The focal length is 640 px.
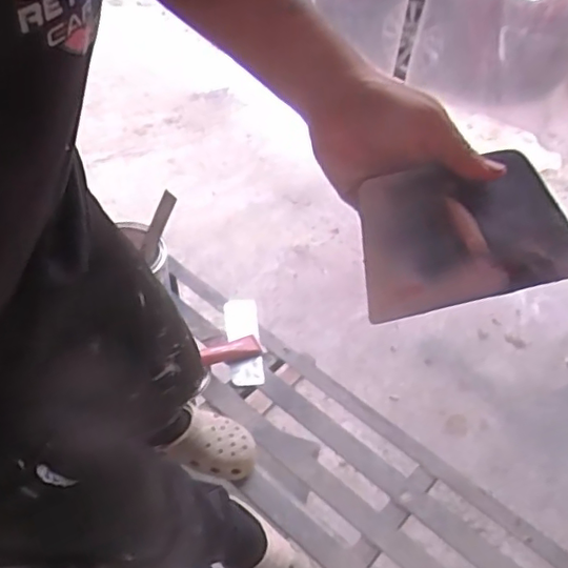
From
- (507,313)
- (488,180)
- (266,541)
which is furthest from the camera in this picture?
(507,313)

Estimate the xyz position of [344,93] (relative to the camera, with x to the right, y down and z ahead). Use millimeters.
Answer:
(39, -123, 413)

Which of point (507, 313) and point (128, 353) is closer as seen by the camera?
point (128, 353)

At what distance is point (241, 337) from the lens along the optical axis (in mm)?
1384

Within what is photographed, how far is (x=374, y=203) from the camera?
0.408 m

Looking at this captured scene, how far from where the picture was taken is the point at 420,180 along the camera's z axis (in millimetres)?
406

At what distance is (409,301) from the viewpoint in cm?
38.2

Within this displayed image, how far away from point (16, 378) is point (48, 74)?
0.271 metres

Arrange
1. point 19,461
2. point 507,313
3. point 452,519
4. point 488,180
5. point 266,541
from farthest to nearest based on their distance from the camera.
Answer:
point 507,313 > point 452,519 > point 266,541 > point 19,461 > point 488,180

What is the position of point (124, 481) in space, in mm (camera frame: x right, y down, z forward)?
(-155, 192, 612)

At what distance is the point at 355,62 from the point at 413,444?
0.962 meters

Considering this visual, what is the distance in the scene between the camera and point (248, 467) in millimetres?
1134

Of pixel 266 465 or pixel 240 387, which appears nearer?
pixel 266 465

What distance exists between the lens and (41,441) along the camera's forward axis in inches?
20.12

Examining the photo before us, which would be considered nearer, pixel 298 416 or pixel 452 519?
pixel 452 519

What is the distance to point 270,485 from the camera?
1121 mm

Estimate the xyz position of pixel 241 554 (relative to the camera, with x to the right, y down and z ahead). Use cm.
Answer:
(-6.9, 43.7, 101.3)

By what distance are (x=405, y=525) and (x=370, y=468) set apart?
116 mm

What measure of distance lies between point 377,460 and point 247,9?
95.4 cm

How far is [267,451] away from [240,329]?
0.319 metres

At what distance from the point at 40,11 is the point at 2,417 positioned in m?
0.319

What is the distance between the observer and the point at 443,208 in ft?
1.325

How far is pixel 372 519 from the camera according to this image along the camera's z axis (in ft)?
3.663
